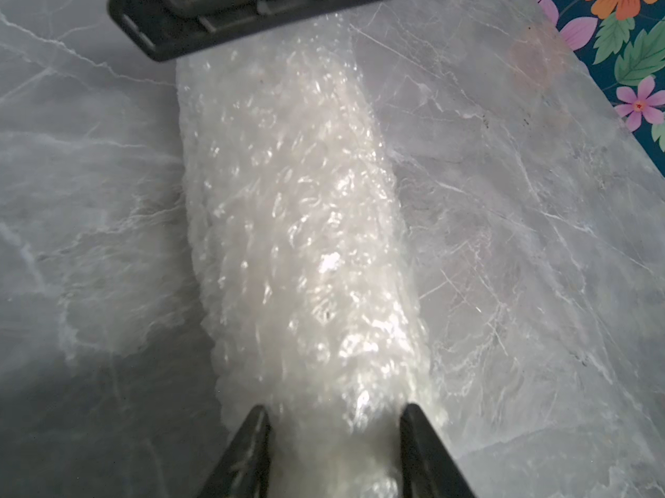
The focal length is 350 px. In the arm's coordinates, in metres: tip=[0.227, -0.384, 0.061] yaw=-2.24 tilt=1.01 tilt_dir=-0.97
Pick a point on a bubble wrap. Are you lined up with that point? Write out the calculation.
Bubble wrap: pixel (310, 298)
Spot straight below the gripper: (343, 421)
Offset right in the picture ≈ -0.015 m
Offset up in the picture ≈ 0.028 m
Picture right, in the arm's axes = (cos(yaw), sin(yaw)) = (cos(-2.24), sin(-2.24)) = (-0.620, -0.784)
Picture up, in the arm's axes = (-sin(yaw), cos(yaw)) = (0.784, -0.620)
Move = offset right × picture right + offset up × picture up = -0.015 × (-0.620, -0.784) + 0.028 × (0.784, -0.620) = (0.031, -0.006) m
Target = tip + move = (0.227, -0.384) + (0.031, -0.006) = (0.258, -0.390) m
Distance to move = √(0.031² + (-0.006)²) = 0.032 m
Lined up (within 0.02 m)? 0.032 ≥ 0.02, so no
